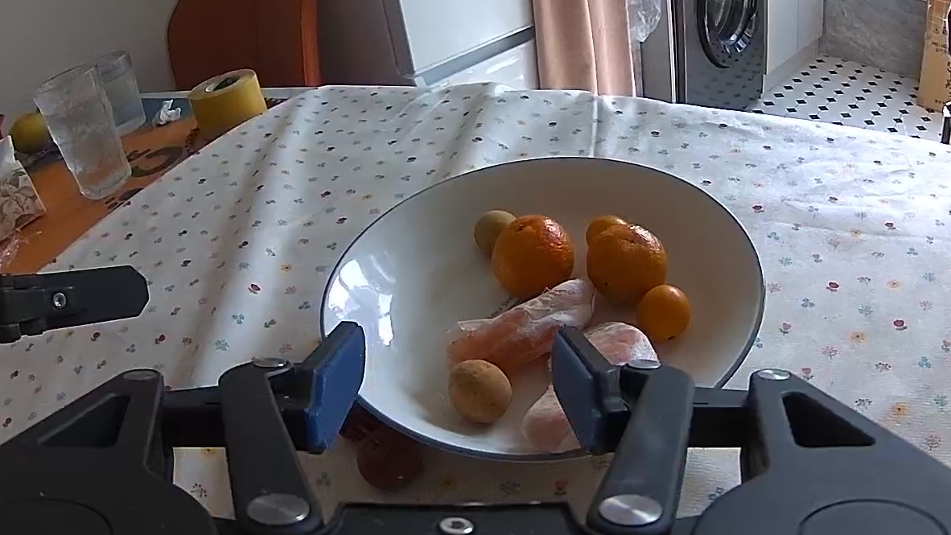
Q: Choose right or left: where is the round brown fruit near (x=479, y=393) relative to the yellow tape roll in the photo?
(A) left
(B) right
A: (B) right
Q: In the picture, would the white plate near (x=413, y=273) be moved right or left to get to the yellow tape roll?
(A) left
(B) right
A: (A) left
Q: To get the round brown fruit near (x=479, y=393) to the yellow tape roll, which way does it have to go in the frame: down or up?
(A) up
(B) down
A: (A) up
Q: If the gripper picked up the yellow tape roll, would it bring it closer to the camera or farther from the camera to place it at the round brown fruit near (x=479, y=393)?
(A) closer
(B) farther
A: (A) closer
